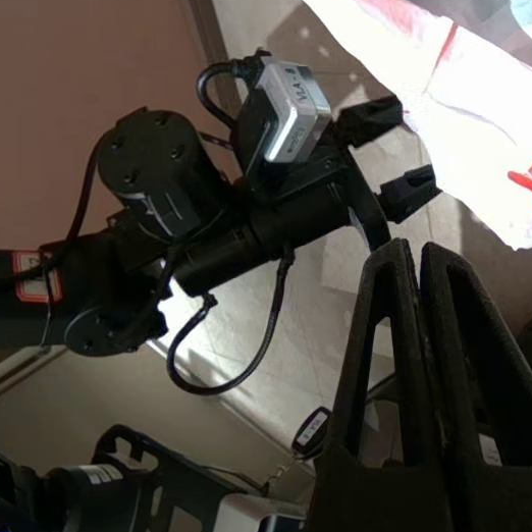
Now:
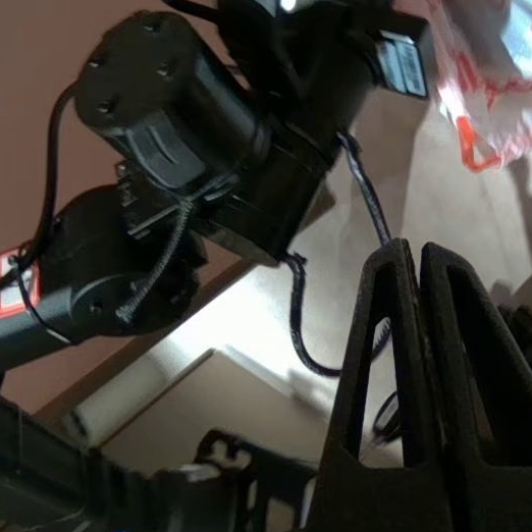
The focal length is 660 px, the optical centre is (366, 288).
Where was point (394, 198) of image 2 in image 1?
hidden
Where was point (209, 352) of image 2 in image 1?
hidden
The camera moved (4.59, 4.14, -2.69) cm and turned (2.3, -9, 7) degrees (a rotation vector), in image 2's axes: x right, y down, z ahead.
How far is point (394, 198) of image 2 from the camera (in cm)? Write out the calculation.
Match in image 1: hidden, so can't triangulate
Depth by eye ≈ 98.0 cm
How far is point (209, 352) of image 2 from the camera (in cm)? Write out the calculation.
Match in image 1: hidden, so can't triangulate
Depth by eye ≈ 174.8 cm
